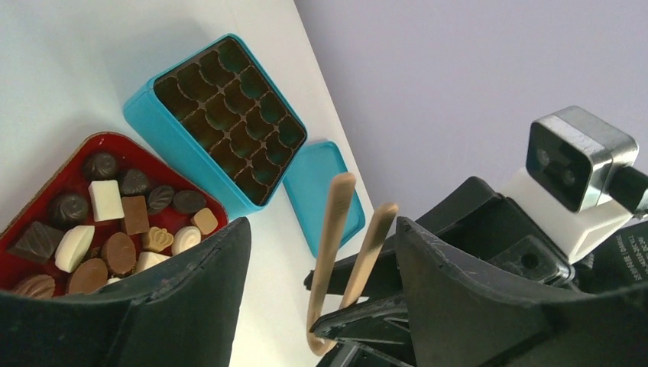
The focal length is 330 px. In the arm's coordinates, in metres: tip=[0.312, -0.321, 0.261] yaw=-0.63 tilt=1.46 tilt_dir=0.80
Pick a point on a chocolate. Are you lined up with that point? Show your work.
Chocolate: at (34, 248)
Spot straight below the gripper: (322, 224)
Error right in the image ≈ -0.058 m
Error up in the image ≈ 0.022 m (as if seen from straight overhead; perspective puts the point's pixel below the landing spot)
Image right, in the arm's axes = (cos(yaw), sin(yaw)) = (cos(-0.63), sin(-0.63)) = (0.808, -0.589)
Image up, in the arm's axes = (-sin(yaw), cos(yaw)) = (0.589, 0.808)
Move = error right × image right + error up × image up = -0.058 × (0.808, -0.589) + 0.022 × (0.589, 0.808) = (-0.034, 0.052) m
New position = tip + move = (0.312, -0.321) + (-0.034, 0.052) = (0.278, -0.269) m
Length of the move = √((-0.034)² + 0.052²) = 0.062 m
Lined up (within 0.02 m)? 0.062 ≥ 0.02, so no
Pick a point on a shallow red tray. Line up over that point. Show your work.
Shallow red tray: at (68, 181)
Spot straight below the gripper: (322, 224)
Error right in the image ≈ -0.055 m
Error up in the image ≈ 0.084 m
Image right, in the arm's axes = (cos(yaw), sin(yaw)) = (cos(-0.63), sin(-0.63)) = (0.808, -0.589)
Image up, in the arm's axes = (-sin(yaw), cos(yaw)) = (0.589, 0.808)
Move = error right × image right + error up × image up = -0.055 × (0.808, -0.589) + 0.084 × (0.589, 0.808) = (0.005, 0.100) m
New position = tip + move = (0.312, -0.321) + (0.005, 0.100) = (0.317, -0.221) m
Length of the move = √(0.005² + 0.100²) = 0.100 m
Lined up to begin with (within 0.02 m)? 0.100 ≥ 0.02, so no
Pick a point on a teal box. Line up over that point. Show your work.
Teal box: at (210, 112)
Spot straight below the gripper: (322, 224)
Error right in the image ≈ 0.040 m (as if seen from straight overhead; perspective puts the point's pixel left of the landing spot)
Error up in the image ≈ 0.207 m
Image right, in the arm's axes = (cos(yaw), sin(yaw)) = (cos(-0.63), sin(-0.63)) = (0.808, -0.589)
Image up, in the arm's axes = (-sin(yaw), cos(yaw)) = (0.589, 0.808)
Move = error right × image right + error up × image up = 0.040 × (0.808, -0.589) + 0.207 × (0.589, 0.808) = (0.154, 0.144) m
New position = tip + move = (0.312, -0.321) + (0.154, 0.144) = (0.466, -0.177) m
Length of the move = √(0.154² + 0.144²) = 0.211 m
Lined up to begin with (within 0.02 m)? 0.211 ≥ 0.02, so no
